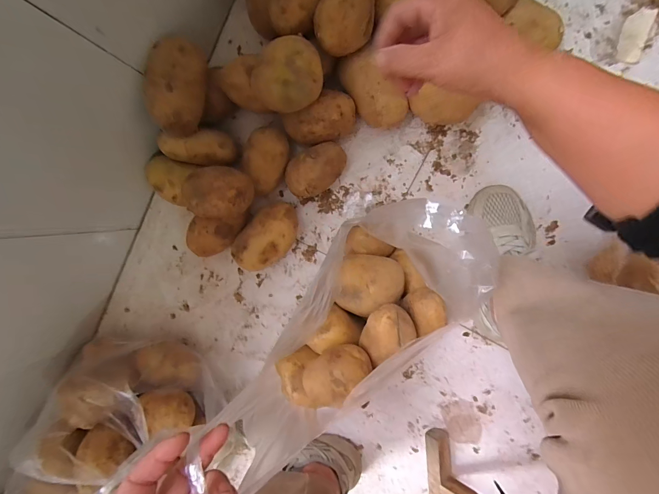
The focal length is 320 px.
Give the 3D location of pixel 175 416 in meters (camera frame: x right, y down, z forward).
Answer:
(-0.242, 0.267, 0.503)

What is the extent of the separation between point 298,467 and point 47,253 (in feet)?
1.989

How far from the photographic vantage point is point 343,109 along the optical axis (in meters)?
0.487

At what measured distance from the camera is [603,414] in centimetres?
15.9

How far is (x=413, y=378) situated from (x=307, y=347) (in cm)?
23.4

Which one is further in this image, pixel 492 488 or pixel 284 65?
pixel 492 488

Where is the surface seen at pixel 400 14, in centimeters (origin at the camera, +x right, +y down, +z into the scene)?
(5.5, -18.0, 24.8)

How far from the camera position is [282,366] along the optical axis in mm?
469

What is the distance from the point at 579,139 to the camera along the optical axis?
21.8 cm

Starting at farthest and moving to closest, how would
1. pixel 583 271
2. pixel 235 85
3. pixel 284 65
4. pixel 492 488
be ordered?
pixel 492 488, pixel 583 271, pixel 235 85, pixel 284 65

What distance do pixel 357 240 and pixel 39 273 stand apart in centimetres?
59.4

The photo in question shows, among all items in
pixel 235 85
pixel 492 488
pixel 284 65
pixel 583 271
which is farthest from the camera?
pixel 492 488

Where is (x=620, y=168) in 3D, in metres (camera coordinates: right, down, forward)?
(0.191, -0.051, 0.210)

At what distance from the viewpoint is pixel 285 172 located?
0.520m

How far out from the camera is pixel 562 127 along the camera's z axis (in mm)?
222

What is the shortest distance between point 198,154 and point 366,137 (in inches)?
10.86

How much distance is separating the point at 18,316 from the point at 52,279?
0.096 m

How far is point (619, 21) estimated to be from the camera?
1.606 ft

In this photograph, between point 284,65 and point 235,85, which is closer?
point 284,65

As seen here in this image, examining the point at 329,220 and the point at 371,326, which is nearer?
the point at 371,326

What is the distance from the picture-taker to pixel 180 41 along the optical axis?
0.437m

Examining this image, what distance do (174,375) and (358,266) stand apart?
1.215ft

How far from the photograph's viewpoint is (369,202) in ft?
1.813
